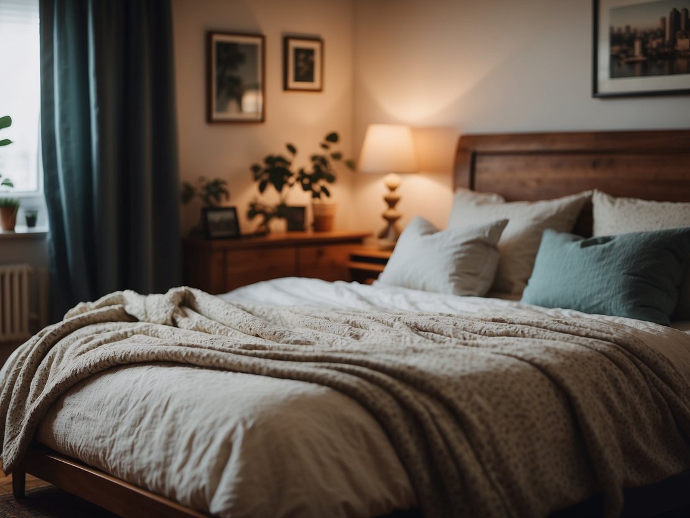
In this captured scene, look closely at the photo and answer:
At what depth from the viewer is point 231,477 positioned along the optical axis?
1.83 meters

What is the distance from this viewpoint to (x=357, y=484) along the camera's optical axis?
1.85m

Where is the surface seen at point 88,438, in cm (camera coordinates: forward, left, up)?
(237, 70, -49)

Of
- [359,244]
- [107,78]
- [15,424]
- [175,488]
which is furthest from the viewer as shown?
[359,244]

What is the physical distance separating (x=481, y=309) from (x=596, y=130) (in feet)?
4.15

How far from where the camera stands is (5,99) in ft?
13.4

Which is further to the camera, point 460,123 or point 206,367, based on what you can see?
point 460,123

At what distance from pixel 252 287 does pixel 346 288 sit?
433 mm

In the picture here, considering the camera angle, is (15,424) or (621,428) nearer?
(621,428)

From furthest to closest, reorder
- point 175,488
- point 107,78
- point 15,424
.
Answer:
point 107,78 → point 15,424 → point 175,488

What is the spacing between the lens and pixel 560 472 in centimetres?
212

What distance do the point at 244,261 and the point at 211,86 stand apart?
3.15 feet

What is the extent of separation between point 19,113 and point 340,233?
1.74 metres

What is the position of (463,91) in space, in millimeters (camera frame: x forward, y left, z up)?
(4537, -617, 875)

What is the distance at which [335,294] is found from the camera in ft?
11.7

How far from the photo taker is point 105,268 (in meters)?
4.05

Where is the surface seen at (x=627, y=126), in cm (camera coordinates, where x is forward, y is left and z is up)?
(385, -125, 58)

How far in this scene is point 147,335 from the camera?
8.83ft

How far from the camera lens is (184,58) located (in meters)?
4.49

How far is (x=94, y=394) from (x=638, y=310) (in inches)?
70.8

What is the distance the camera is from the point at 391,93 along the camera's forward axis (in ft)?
16.3

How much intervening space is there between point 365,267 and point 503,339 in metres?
2.15

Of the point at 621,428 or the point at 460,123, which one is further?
the point at 460,123
